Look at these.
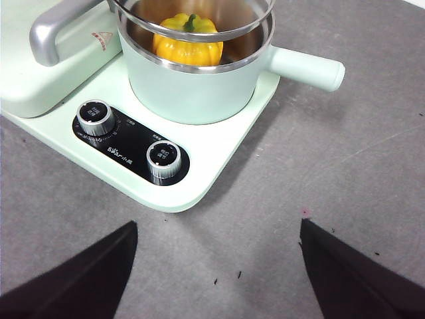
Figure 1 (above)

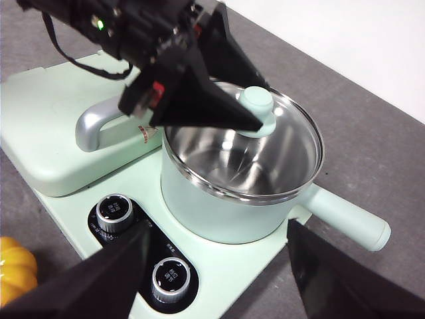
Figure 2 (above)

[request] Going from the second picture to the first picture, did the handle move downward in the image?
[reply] no
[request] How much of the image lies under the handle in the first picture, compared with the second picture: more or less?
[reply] more
